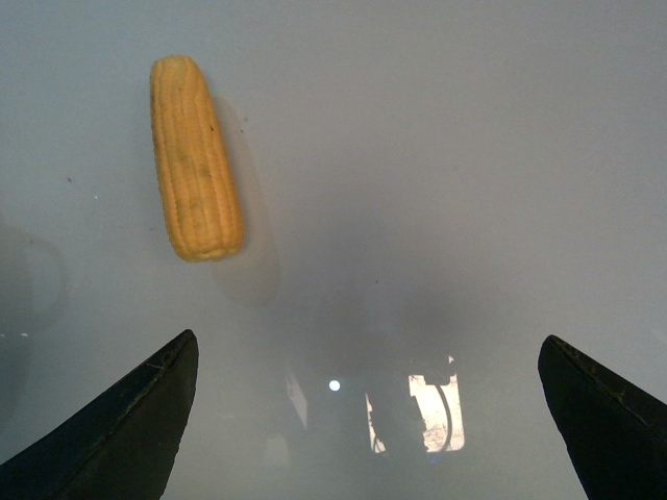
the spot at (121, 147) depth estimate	33.5cm
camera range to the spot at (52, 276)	32.4cm
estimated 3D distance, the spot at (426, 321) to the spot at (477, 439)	8.8cm
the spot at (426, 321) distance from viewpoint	30.2cm
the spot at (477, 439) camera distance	28.9cm
